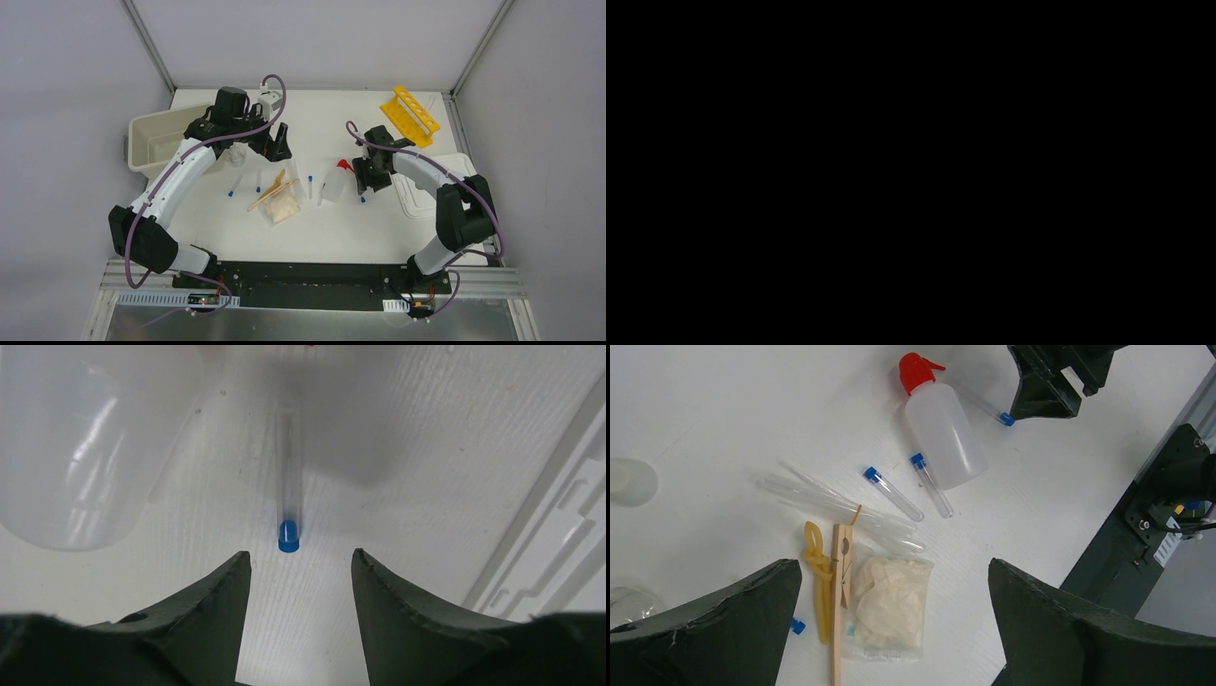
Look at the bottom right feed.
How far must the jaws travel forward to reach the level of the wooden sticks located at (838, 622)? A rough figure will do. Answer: 6 cm
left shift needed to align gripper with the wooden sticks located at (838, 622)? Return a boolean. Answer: true
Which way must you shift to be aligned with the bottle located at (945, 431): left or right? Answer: right
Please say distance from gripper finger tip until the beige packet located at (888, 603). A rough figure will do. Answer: 22 cm
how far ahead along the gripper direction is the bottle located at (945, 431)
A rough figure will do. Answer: 22 cm
